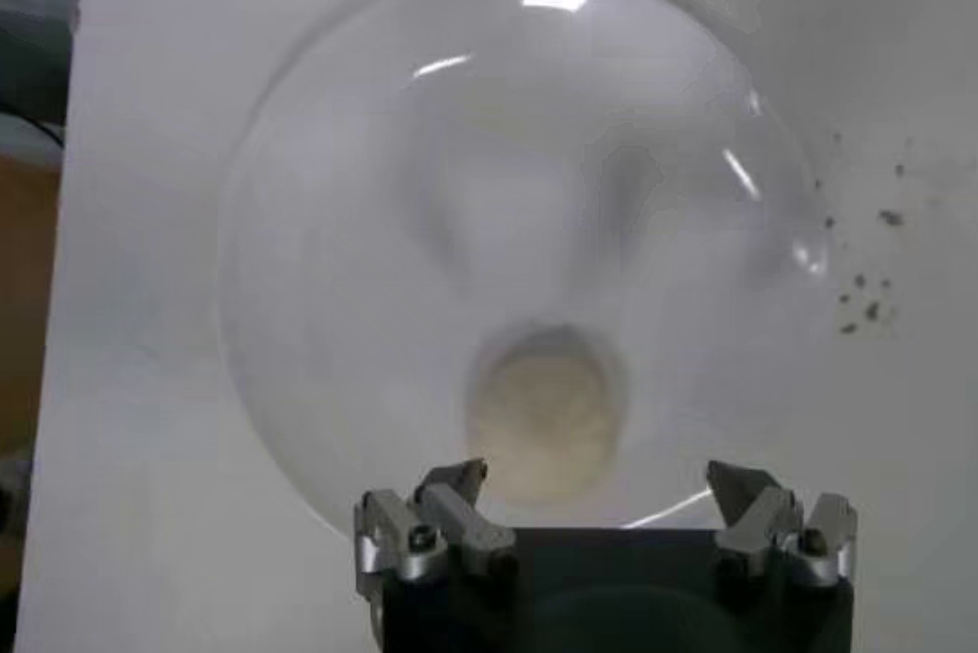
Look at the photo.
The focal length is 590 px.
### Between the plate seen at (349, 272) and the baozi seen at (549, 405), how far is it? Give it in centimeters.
They're about 12.8cm apart.

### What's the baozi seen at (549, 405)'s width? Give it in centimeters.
8.3cm, roughly.

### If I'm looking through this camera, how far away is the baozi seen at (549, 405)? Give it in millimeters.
It's 328mm away.

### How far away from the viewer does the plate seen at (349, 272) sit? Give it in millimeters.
Depth: 306mm.

